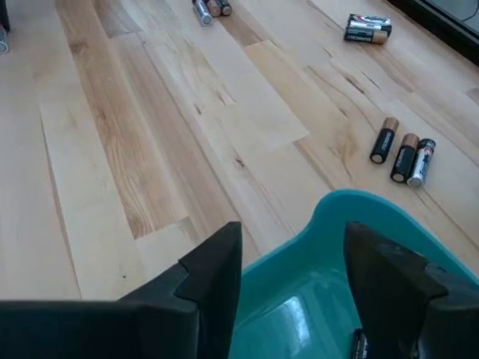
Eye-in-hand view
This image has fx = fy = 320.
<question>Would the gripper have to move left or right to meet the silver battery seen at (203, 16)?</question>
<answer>left</answer>
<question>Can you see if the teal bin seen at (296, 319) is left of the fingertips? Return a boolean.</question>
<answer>false</answer>
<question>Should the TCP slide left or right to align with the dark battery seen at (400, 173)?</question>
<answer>right</answer>
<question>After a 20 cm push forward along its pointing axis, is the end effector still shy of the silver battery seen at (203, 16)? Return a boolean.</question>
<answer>true</answer>
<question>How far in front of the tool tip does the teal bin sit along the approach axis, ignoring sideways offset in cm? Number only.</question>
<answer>6.8</answer>
